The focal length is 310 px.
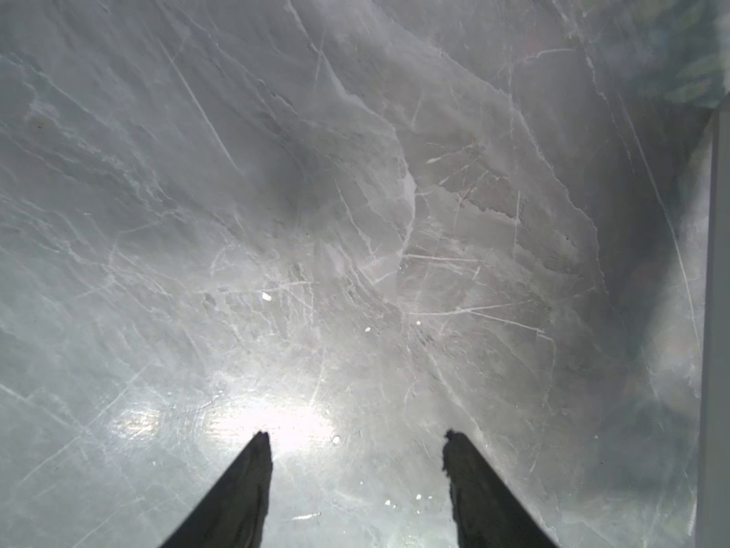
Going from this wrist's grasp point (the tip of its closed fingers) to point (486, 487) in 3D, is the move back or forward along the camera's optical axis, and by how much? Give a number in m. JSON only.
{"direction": "back", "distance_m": 0.024}

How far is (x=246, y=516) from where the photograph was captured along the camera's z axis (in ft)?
0.241

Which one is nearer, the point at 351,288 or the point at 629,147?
the point at 351,288

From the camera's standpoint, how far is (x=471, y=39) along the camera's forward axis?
0.211 meters

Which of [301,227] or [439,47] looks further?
[439,47]

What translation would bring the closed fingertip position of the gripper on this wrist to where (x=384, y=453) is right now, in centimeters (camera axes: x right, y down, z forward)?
(1.5, 7.0, 12.7)

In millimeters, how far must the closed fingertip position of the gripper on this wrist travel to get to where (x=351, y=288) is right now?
113

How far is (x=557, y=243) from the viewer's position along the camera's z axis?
264 millimetres

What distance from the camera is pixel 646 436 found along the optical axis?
354mm

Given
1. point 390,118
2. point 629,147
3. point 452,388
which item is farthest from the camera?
point 629,147

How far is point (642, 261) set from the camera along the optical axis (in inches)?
12.26

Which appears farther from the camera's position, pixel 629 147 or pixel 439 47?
pixel 629 147

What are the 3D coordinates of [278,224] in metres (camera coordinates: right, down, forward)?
(-0.050, -0.027, 0.177)

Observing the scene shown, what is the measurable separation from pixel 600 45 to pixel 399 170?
215 millimetres

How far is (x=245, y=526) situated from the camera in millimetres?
75

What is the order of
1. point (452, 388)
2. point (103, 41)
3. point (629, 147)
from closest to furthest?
point (103, 41), point (452, 388), point (629, 147)

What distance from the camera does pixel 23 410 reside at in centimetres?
14.3

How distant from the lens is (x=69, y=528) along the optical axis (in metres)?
0.155

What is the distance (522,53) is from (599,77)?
0.287 feet

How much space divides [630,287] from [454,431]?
0.233 metres

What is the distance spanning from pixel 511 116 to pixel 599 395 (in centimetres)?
27.3

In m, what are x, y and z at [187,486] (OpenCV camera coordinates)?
(-0.103, 0.114, 0.174)

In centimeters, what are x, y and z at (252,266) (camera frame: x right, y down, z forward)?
(-6.5, -0.4, 17.4)

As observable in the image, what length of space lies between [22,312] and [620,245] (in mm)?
438

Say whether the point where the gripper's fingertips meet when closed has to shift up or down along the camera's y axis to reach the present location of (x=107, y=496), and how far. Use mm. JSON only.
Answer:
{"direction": "down", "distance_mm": 59}

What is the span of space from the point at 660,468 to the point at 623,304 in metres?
0.231

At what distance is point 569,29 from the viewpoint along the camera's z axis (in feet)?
0.796
